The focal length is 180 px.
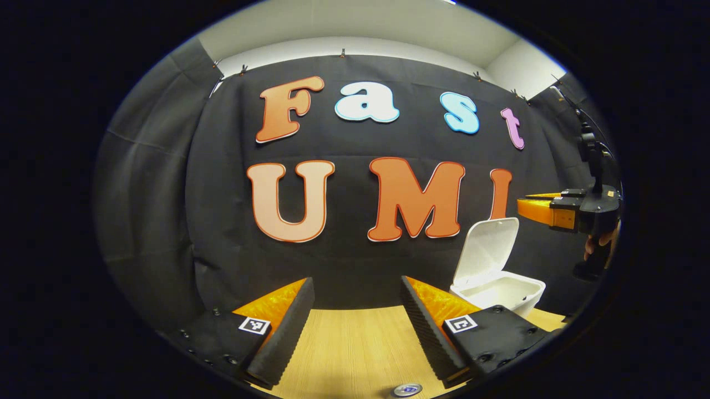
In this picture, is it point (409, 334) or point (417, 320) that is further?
point (409, 334)

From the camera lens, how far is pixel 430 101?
0.511 meters

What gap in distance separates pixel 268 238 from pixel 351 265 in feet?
1.024

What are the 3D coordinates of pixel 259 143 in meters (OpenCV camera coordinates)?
(-0.331, -0.240, 0.523)

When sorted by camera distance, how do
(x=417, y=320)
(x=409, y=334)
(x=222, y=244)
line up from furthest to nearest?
(x=222, y=244) → (x=409, y=334) → (x=417, y=320)

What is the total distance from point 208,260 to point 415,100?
101.7 cm

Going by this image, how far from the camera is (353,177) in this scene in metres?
0.542

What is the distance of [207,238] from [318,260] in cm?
43.4

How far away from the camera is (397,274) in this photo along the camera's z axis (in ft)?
1.939

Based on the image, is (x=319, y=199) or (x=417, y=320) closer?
(x=417, y=320)

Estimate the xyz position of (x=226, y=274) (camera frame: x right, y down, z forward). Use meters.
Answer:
(-0.503, 0.314, 0.506)

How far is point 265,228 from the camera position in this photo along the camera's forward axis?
55.8 centimetres

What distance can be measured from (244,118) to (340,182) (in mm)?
482

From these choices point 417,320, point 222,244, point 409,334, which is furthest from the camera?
point 222,244

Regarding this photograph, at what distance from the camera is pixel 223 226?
1.712 ft

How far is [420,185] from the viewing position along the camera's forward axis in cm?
54.7

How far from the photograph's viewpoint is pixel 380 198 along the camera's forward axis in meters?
0.550

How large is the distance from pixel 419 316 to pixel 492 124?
81.9 centimetres

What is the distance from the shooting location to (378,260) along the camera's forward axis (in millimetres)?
581

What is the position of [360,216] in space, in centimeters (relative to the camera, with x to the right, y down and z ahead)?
(1.8, 4.7, 56.0)

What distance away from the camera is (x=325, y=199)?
550 mm

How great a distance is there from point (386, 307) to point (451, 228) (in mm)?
446
